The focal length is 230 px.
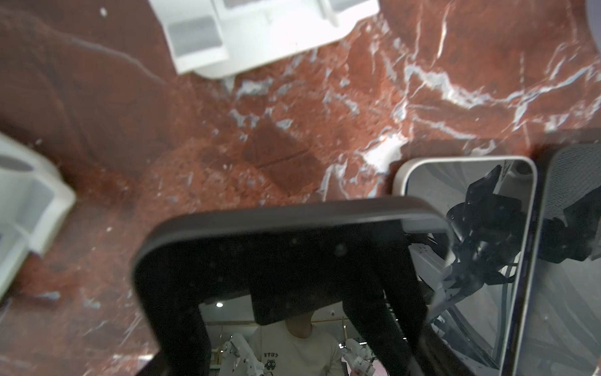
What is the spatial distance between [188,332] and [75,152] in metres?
0.069

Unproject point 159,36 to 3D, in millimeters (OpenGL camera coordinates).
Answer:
(-48, 49, -78)

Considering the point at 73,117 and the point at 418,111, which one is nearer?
the point at 73,117

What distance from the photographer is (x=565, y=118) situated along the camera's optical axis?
0.116 m

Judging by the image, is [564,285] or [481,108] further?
[564,285]

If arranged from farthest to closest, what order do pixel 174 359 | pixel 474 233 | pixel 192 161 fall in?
1. pixel 474 233
2. pixel 192 161
3. pixel 174 359

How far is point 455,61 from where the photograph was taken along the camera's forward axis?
0.099 meters

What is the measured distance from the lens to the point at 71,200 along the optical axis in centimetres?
6.7

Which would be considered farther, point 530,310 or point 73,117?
point 530,310

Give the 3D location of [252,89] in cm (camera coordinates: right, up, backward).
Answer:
(-1.8, 3.5, -8.6)

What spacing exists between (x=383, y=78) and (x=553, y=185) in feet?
0.345

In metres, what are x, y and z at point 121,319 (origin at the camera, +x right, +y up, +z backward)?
(-0.072, -0.049, -0.094)

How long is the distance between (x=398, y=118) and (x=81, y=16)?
11.9 cm

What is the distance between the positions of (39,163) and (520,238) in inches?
7.97

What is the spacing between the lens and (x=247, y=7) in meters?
0.069

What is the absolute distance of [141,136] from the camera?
0.083 metres

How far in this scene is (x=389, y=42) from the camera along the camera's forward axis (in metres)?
0.092

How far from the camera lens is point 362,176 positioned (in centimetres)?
10.1

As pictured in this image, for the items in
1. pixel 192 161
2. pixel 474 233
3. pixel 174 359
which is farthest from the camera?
pixel 474 233

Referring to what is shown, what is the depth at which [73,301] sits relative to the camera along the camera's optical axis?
0.089 meters

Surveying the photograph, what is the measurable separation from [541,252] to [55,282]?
0.738 ft

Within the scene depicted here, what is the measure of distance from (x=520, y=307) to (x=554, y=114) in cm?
10.1

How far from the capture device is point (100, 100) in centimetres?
7.9
